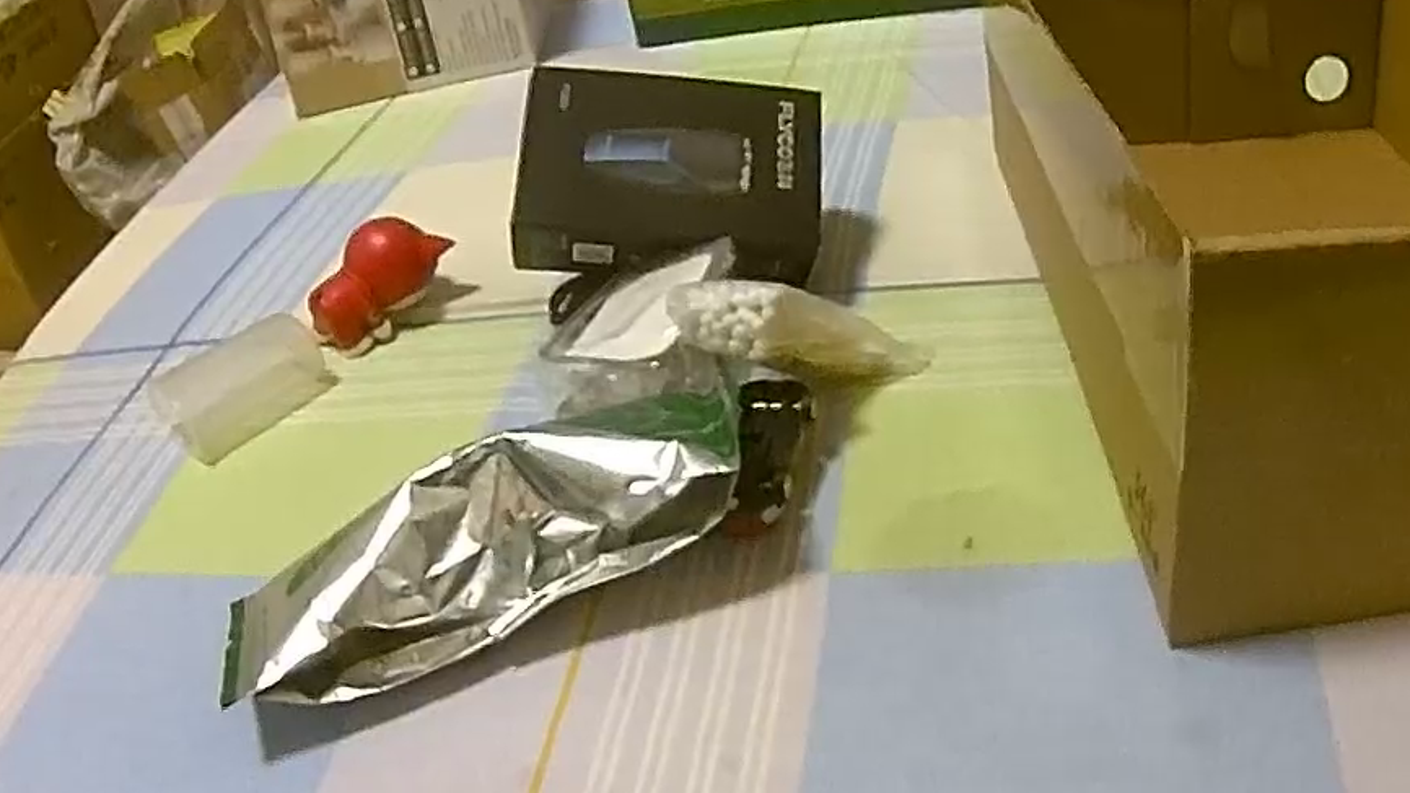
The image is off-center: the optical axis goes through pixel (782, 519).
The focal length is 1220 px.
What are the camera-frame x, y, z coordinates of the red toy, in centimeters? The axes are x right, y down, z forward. [-18.6, -12.6, 53.0]
